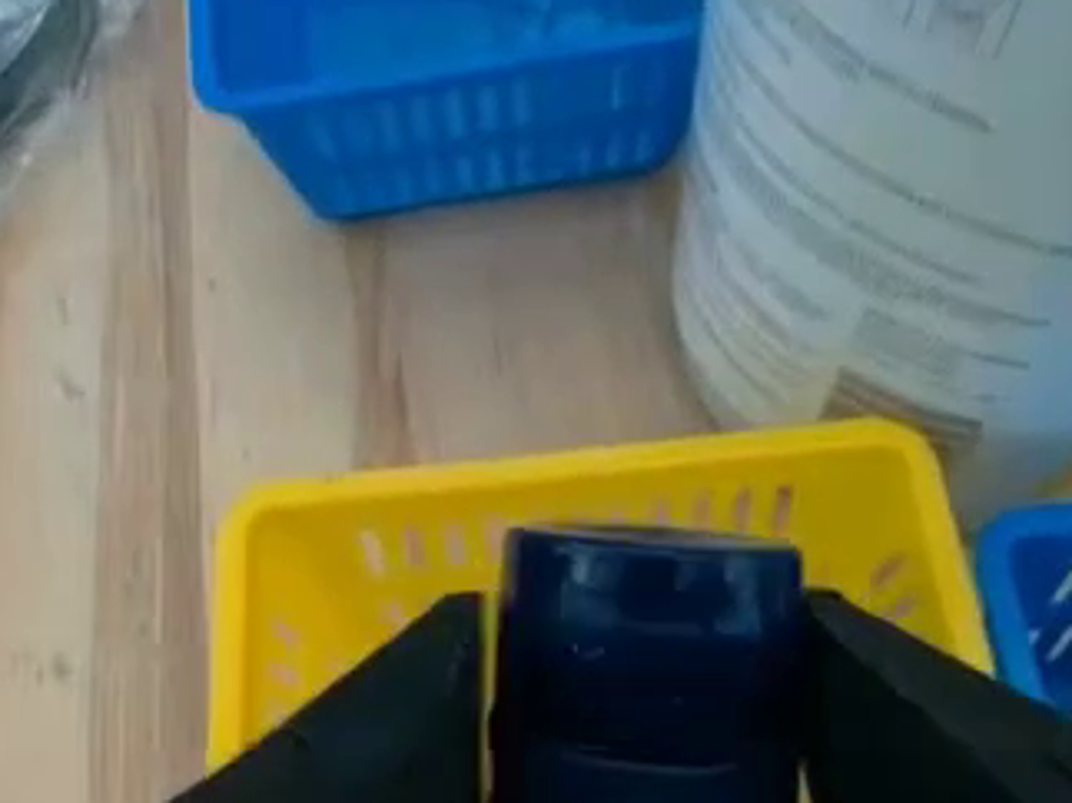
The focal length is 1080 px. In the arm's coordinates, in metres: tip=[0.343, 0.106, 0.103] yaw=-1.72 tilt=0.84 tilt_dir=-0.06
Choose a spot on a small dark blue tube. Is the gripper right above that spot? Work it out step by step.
Small dark blue tube: pixel (648, 718)
Spot straight below the gripper: (632, 632)
Offset right in the picture ≈ 0.001 m
Offset up in the picture ≈ -0.013 m
Picture right, in the arm's axes = (cos(yaw), sin(yaw)) = (cos(-1.72), sin(-1.72)) = (-0.149, -0.989)
Picture up, in the arm's axes = (-sin(yaw), cos(yaw)) = (0.989, -0.149)
Move = offset right * picture right + offset up * picture up = 0.001 * (-0.149, -0.989) + (-0.013) * (0.989, -0.149) = (-0.013, 0.001) m
New position = tip + move = (0.343, 0.106) + (-0.013, 0.001) = (0.330, 0.107) m
Length of the move = sqrt((-0.013)^2 + 0.001^2) = 0.013 m
Lined up (within 0.02 m)? 0.013 < 0.02, so yes
